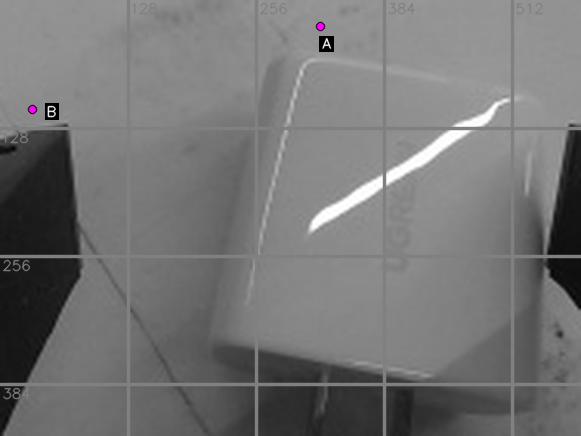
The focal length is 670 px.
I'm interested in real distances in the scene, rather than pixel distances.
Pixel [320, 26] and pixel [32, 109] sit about 0.06 meters from each other.
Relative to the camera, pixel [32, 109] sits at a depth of 0.13 meters.
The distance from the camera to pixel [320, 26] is 0.14 meters.
